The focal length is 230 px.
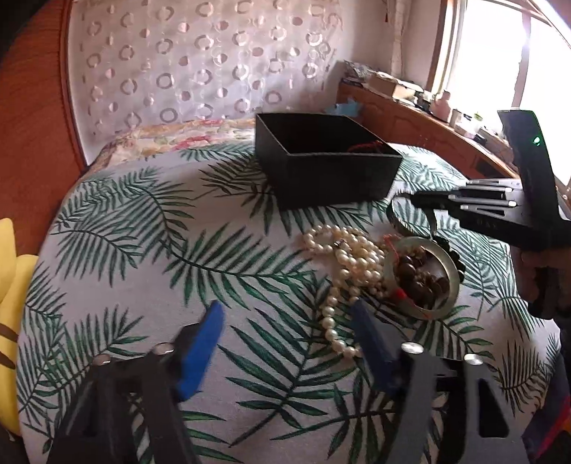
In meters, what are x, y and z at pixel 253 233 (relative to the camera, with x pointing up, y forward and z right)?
(-0.001, 0.186, -0.026)

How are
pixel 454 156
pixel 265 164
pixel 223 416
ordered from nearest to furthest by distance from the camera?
pixel 223 416 → pixel 265 164 → pixel 454 156

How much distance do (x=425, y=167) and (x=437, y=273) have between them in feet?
0.886

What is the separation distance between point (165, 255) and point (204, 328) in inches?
3.89

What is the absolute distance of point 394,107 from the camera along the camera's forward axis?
4.545 ft

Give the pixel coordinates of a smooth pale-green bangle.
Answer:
[446,273]

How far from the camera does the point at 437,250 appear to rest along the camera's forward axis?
16.4 centimetres

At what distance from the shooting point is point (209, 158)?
0.276 meters

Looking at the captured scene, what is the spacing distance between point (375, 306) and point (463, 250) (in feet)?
0.486

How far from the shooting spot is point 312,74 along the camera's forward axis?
172.4 cm

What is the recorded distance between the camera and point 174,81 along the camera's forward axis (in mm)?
1412

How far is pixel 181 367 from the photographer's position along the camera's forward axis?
6.2 cm

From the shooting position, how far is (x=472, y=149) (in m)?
0.909

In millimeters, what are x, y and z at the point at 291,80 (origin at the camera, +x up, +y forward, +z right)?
(1371, 1728, 52)

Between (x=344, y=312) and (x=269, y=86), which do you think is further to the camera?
(x=269, y=86)

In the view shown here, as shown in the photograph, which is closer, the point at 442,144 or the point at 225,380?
the point at 225,380

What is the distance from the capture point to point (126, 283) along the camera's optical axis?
0.450ft

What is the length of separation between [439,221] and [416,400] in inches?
9.62
